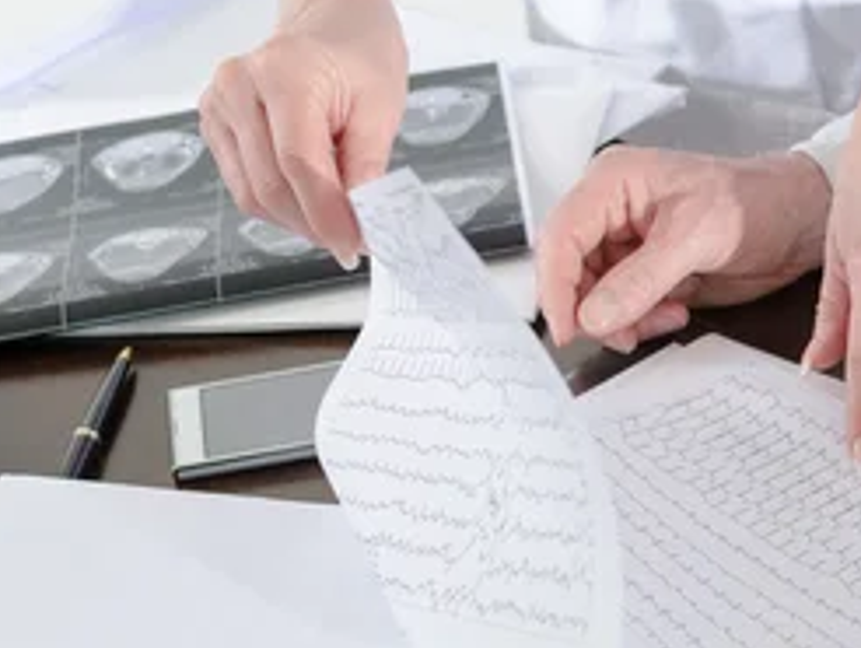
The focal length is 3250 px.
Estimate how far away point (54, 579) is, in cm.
114.0
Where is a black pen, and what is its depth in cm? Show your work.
Pixel: (99, 418)
Endpoints: (71, 478), (131, 348)
Apparent size = sqrt((131 - 71)**2 + (478 - 348)**2) = 143 px
Actual size ~ 5.5 cm
Depth = focal length * actual size / apparent size = 3250 * 5.5 / 143 = 125.0 cm
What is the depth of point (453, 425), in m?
1.088
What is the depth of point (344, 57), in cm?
135.3
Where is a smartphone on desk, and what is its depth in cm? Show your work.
Pixel: (246, 422)
Endpoints: (169, 446), (341, 366)
Apparent size = sqrt((341 - 169)**2 + (446 - 366)**2) = 190 px
Actual size ~ 7.4 cm
Depth = focal length * actual size / apparent size = 3250 * 7.4 / 190 = 126.6 cm
